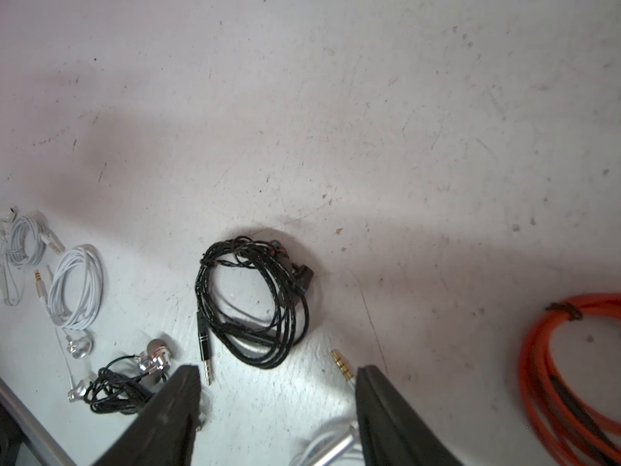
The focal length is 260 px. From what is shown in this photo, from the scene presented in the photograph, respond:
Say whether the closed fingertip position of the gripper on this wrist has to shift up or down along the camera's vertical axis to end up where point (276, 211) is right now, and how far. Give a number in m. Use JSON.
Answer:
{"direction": "up", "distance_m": 0.063}

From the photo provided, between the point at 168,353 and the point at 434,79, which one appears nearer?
the point at 434,79

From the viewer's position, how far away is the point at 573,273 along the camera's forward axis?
0.12 meters

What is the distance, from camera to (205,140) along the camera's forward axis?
0.601 feet

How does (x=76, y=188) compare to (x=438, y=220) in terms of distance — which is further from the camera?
(x=76, y=188)

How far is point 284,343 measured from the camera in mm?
143

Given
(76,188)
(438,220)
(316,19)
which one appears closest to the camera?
(438,220)

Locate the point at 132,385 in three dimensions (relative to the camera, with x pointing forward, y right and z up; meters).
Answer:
(0.171, -0.125, -0.100)

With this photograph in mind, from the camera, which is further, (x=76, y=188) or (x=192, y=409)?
(x=76, y=188)

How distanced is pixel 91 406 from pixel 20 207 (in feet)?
0.75

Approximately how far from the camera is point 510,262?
12.4cm

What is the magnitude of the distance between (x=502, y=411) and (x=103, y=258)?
0.909 ft

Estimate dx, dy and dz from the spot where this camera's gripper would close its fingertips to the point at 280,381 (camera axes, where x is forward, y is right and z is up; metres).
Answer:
(0.054, -0.008, -0.029)

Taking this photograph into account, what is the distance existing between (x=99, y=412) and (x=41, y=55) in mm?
369

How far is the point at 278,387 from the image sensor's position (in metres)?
0.15

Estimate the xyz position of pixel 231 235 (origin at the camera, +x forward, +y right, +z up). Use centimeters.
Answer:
(16.9, -5.3, -0.2)

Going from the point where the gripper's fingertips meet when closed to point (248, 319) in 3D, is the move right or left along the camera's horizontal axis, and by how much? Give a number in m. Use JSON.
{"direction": "left", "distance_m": 0.029}

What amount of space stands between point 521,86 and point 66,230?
0.35 meters

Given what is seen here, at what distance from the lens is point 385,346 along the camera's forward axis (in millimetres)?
135

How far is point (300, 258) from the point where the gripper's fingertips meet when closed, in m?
0.07

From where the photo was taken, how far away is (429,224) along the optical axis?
5.32 inches

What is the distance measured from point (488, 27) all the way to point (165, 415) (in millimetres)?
198

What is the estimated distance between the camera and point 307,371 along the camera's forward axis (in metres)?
0.14

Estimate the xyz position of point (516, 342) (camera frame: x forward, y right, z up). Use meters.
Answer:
(0.121, 0.086, -0.043)

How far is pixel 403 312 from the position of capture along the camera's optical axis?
0.13 metres

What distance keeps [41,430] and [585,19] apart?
446 mm

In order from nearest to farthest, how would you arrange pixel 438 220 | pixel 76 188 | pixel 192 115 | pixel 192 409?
pixel 192 409 → pixel 438 220 → pixel 192 115 → pixel 76 188
